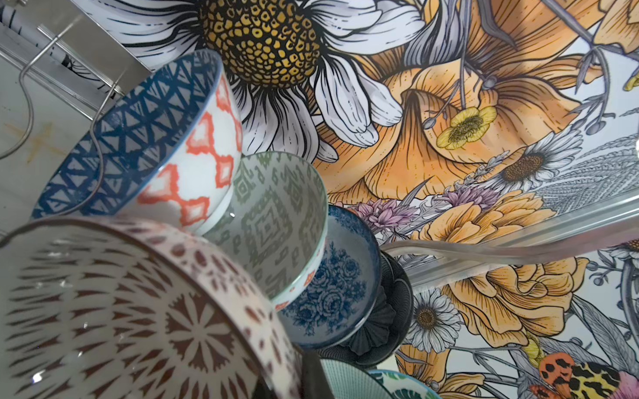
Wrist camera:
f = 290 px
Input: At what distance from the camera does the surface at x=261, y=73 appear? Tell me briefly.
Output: Measured from the camera, the surface at x=261, y=73 is 265mm away.
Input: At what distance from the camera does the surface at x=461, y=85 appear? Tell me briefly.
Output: Measured from the camera, the surface at x=461, y=85 is 316mm away.
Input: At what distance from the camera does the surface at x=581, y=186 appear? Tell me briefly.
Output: Measured from the camera, the surface at x=581, y=186 is 506mm away.
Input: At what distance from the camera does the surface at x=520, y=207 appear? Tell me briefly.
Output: Measured from the camera, the surface at x=520, y=207 is 529mm away.
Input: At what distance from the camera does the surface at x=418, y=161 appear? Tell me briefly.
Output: Measured from the camera, the surface at x=418, y=161 is 396mm away.
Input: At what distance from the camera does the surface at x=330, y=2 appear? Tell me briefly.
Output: Measured from the camera, the surface at x=330, y=2 is 233mm away.
